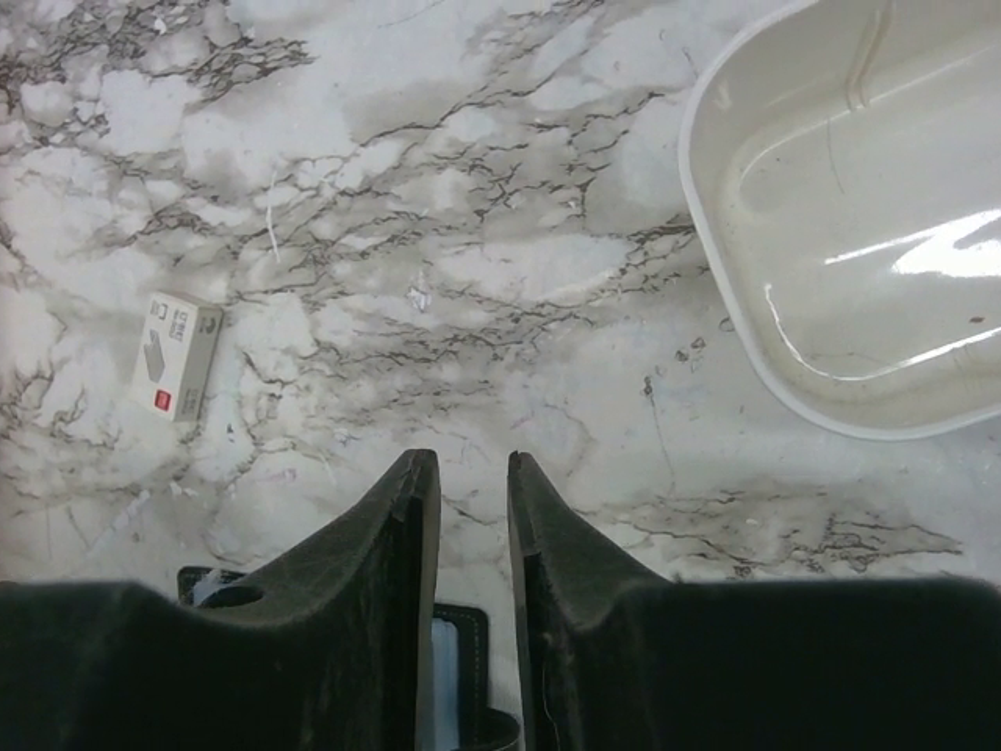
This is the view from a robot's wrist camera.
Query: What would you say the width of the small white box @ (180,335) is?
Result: 3.2 cm.
